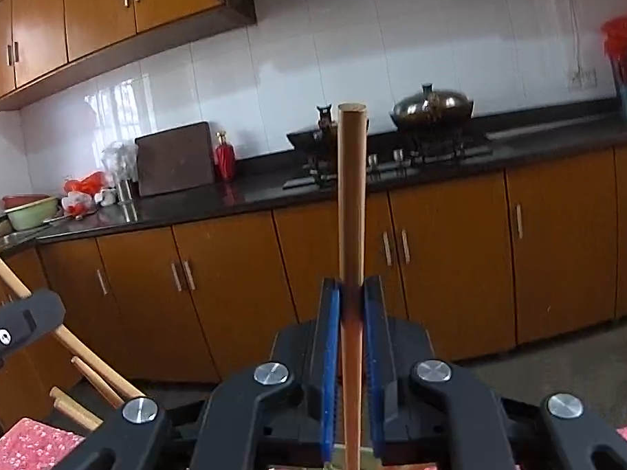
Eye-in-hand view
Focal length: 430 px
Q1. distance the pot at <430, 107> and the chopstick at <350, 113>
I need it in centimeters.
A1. Approx. 136.3 centimeters

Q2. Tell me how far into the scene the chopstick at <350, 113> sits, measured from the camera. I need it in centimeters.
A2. Approx. 9.6 centimeters

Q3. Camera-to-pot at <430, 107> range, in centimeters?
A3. Approx. 141.0 centimeters

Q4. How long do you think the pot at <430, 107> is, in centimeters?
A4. Approx. 28.2 centimeters

